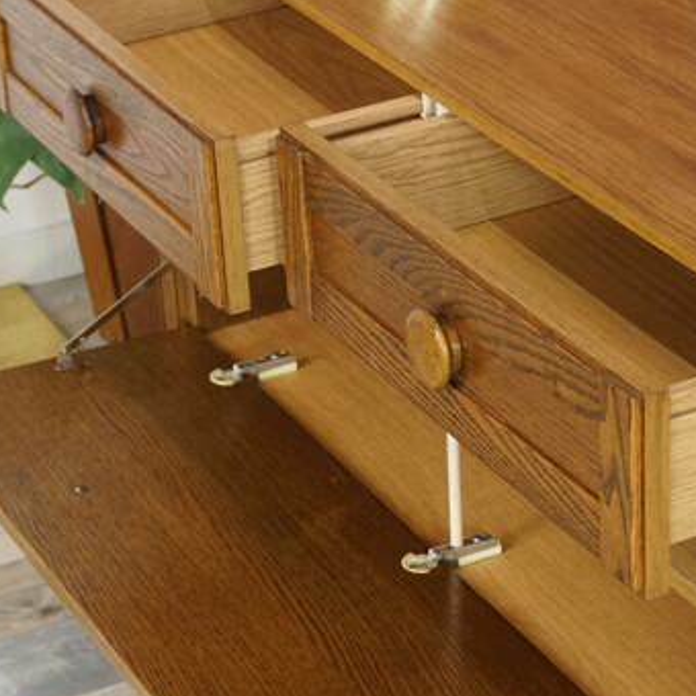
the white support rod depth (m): 3.01
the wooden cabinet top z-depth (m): 2.69
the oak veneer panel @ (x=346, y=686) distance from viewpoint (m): 2.83
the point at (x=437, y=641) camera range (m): 2.89
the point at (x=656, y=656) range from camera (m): 2.85
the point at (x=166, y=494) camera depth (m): 3.14
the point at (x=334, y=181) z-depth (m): 2.63
